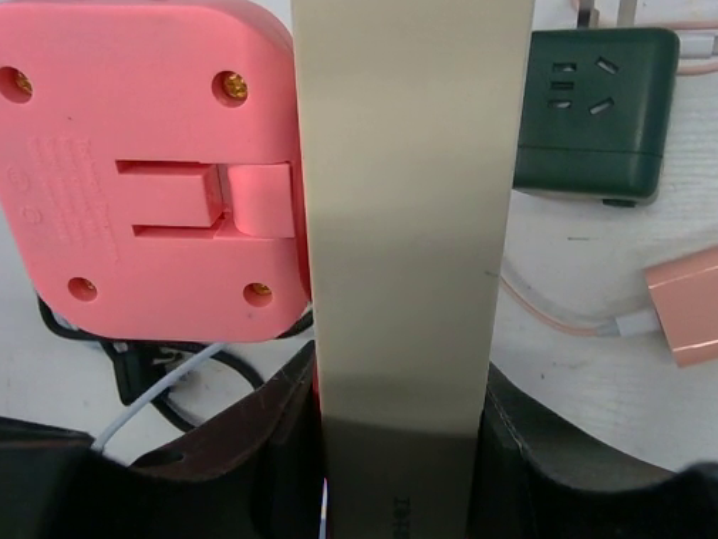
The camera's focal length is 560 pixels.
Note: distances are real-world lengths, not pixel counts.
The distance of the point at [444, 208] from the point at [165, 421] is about 35.2 cm.
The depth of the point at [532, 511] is 5.9 cm.
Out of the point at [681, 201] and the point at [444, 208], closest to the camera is the point at [444, 208].
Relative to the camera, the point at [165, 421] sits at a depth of 38.2 cm.
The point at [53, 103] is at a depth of 9.4 cm.
